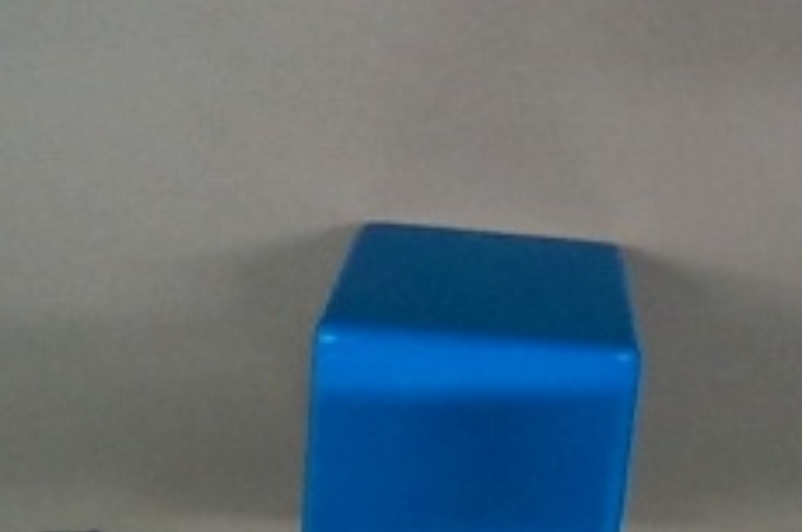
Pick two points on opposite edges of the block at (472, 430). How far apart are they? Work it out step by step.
Physical size ≈ 4.9 cm
Endpoints: (305, 419), (630, 442)
Size in the image = √((630 − 305)² + (442 − 419)²) = 326 px
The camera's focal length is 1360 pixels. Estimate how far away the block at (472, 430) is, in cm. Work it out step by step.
Depth = focal length × physical size / size in the image = 1360 × 4.9 / 326 = 20.4 cm
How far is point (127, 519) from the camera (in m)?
0.25
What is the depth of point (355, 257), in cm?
22.8
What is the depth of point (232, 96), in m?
0.24
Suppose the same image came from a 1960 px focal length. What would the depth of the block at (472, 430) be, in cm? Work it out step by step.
Depth = focal length × physical size / size in the image = 1960 × 4.9 / 326 = 29.5 cm
